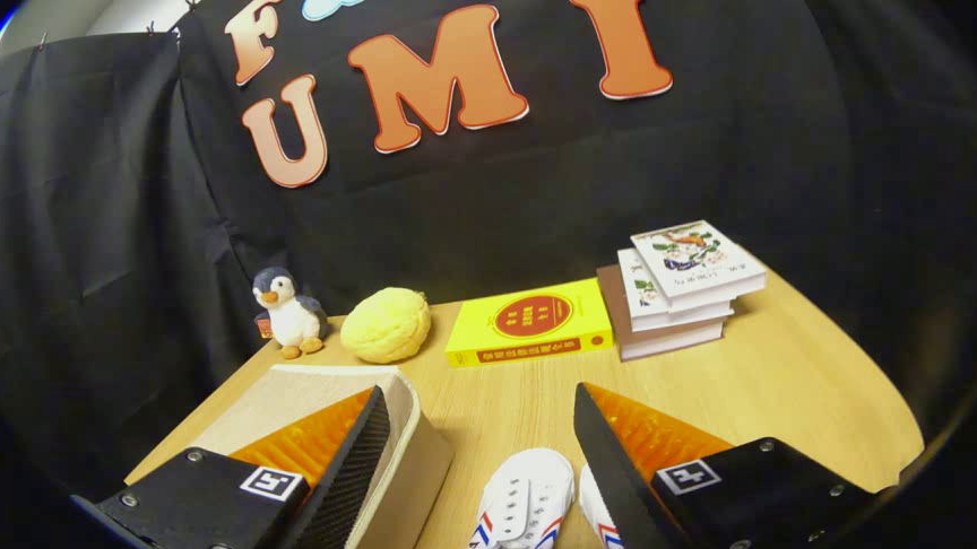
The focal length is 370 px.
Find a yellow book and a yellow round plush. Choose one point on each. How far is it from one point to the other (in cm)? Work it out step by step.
Yellow book: at (532, 322), depth: about 57.6 cm
Yellow round plush: at (386, 324), depth: about 59.3 cm
Difference in the image plane: about 24.0 cm
Depth difference = 59.3 - 57.6 = 1.7 cm
Total distance = sqrt(difference in the image plane^2 + depth difference^2) = sqrt(24.0^2 + 1.7^2) = 24.1 cm
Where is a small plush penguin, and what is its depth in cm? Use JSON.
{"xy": [290, 312], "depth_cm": 71.9}
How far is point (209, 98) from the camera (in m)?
0.909
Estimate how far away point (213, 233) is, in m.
1.017
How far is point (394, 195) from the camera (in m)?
0.877
